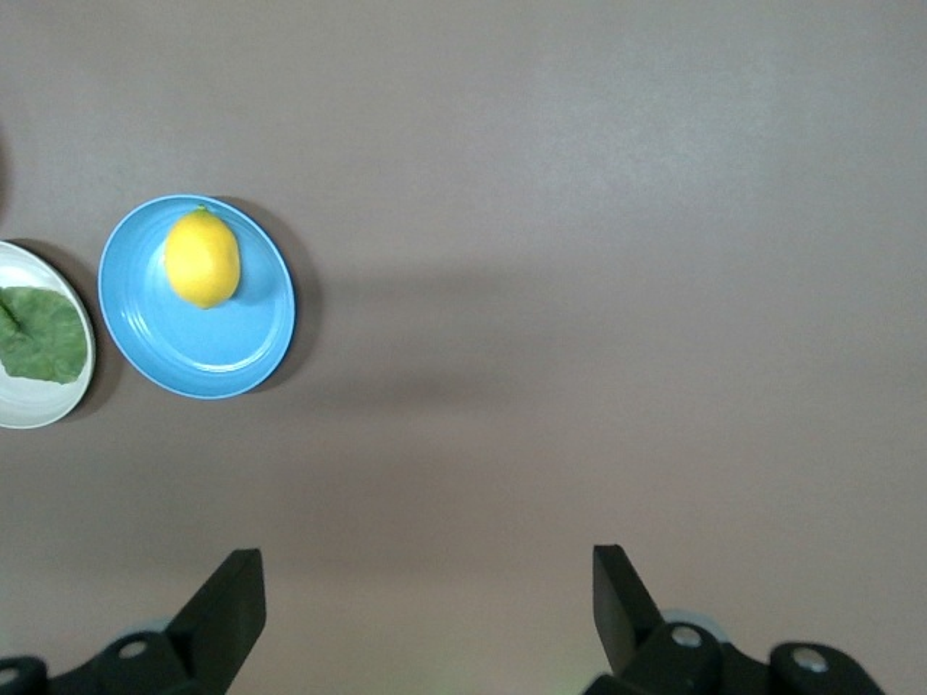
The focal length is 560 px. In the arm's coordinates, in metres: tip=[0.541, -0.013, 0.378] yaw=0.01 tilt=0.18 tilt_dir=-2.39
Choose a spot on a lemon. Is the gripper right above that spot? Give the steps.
Lemon: at (200, 246)
Spot straight below the gripper: (504, 318)
Offset right in the image ≈ -0.260 m
Offset up in the image ≈ 0.074 m
Image right, in the arm's axes = (cos(yaw), sin(yaw)) = (cos(0.01), sin(0.01)) = (1.000, 0.010)
Image up, in the arm's axes = (-sin(yaw), cos(yaw)) = (-0.010, 1.000)
Move = offset right × image right + offset up × image up = -0.260 × (1.000, 0.010) + 0.074 × (-0.010, 1.000) = (-0.261, 0.071) m
Target = tip + move = (0.541, -0.013) + (-0.261, 0.071) = (0.280, 0.058) m
Distance to move = √((-0.261)² + 0.071²) = 0.270 m
Lined up (within 0.02 m)? 0.270 ≥ 0.02, so no
